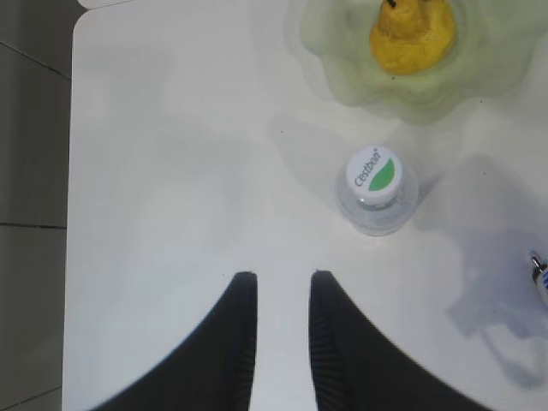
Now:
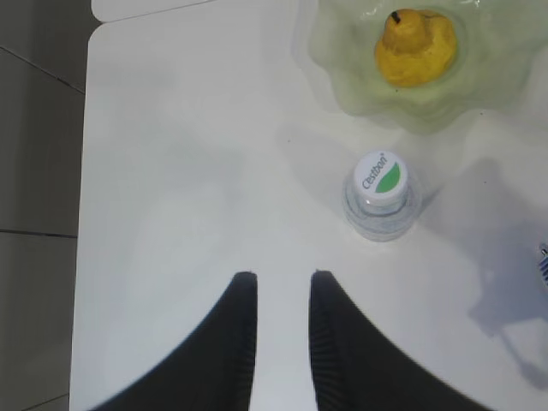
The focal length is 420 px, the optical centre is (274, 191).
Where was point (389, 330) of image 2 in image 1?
[384, 325]
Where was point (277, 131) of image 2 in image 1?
[270, 122]
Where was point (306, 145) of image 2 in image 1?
[299, 137]
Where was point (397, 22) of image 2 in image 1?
[393, 7]
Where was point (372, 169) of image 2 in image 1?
[365, 165]
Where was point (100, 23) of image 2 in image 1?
[85, 10]
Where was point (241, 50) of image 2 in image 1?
[231, 37]
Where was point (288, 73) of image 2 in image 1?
[281, 61]
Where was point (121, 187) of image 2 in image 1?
[109, 181]
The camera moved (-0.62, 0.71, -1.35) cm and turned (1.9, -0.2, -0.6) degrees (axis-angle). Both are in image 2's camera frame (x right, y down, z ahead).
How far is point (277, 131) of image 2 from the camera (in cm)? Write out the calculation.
Same point in image 1: (270, 122)
Lens distortion: small
With the camera's turn undone = (270, 122) rotated by (-1.9, 0.2, 0.6) degrees = (272, 136)
Parallax in x = 272 − 277 = -5 px, too small to triangulate
Estimated depth ≈ 46.8 cm
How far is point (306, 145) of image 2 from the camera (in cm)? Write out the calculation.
Same point in image 1: (299, 137)
Lens distortion: small
With the camera's turn undone = (299, 137) rotated by (-1.9, 0.2, 0.6) degrees = (301, 151)
Parallax in y = 151 − 145 = 6 px, too small to triangulate
Estimated depth ≈ 45.6 cm
